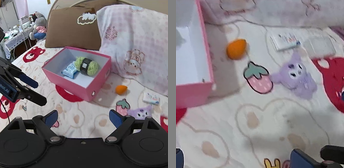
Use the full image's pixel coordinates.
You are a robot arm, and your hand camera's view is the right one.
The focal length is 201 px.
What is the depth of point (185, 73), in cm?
40.4
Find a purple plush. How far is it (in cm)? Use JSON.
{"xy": [295, 74], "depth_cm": 44.0}
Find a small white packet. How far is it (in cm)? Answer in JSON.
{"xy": [285, 41], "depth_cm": 48.5}
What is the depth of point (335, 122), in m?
0.466
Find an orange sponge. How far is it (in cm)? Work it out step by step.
Pixel: (237, 48)
Opposite edges: (225, 49), (247, 49)
Apparent size = 247 − 225 = 22 px
Real size ≈ 4.8 cm
Depth = focal length × real size ÷ apparent size = 201 × 4.8 ÷ 22 = 43.9 cm
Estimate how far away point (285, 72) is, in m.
0.442
